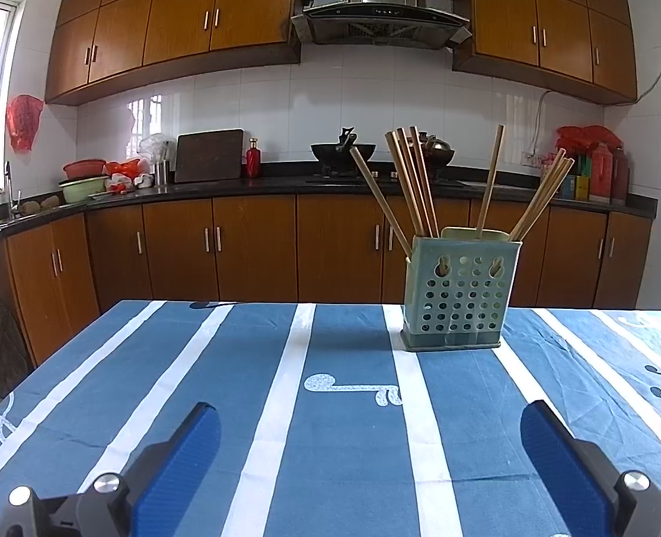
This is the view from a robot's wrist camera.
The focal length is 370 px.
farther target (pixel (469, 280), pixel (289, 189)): pixel (289, 189)
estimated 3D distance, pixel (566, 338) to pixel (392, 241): 113 centimetres
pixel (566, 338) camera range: 44 centimetres
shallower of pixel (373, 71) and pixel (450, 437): pixel (450, 437)
